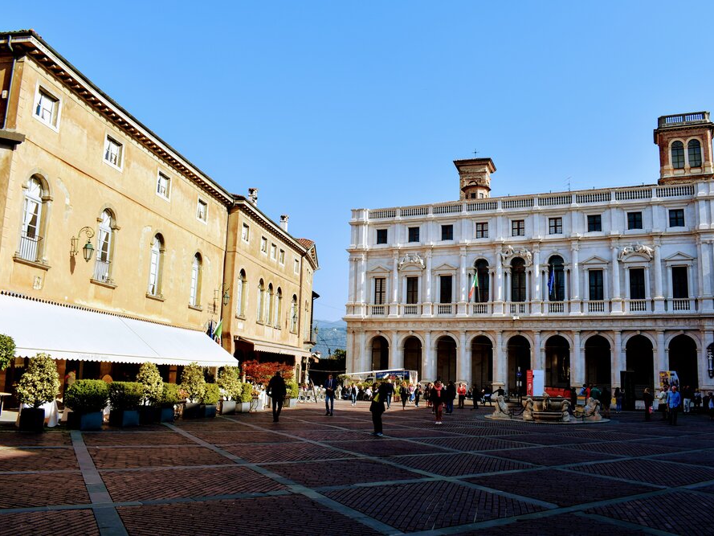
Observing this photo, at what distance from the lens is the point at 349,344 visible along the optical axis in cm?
4988

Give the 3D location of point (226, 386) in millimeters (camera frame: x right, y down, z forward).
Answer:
(-5183, 4713, 23508)

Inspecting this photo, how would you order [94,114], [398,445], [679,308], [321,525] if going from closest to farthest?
[321,525] < [398,445] < [94,114] < [679,308]

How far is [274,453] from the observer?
12.9 meters

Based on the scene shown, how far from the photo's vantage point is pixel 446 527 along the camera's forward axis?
7.21 m

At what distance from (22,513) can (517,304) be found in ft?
138

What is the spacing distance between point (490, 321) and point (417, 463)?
115 feet

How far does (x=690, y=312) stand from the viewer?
1607 inches

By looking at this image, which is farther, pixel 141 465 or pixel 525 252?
pixel 525 252

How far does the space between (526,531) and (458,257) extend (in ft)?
138

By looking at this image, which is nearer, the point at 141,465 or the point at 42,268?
the point at 141,465

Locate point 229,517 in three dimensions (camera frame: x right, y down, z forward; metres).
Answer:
(-1.60, 3.12, 7.38)

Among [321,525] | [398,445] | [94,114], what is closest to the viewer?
[321,525]

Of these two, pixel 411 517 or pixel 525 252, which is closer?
pixel 411 517

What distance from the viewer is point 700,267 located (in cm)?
4116

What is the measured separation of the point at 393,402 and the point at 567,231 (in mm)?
19392

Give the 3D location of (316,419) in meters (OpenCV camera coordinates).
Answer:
(-1.61, 5.98, 23.22)

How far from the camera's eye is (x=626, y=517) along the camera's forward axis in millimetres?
8011

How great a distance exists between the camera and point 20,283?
16.4 m

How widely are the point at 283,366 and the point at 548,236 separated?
25.1m

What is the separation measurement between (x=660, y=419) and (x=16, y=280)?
29.0m

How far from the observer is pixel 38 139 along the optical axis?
17035 mm

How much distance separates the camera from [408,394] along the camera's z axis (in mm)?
39451
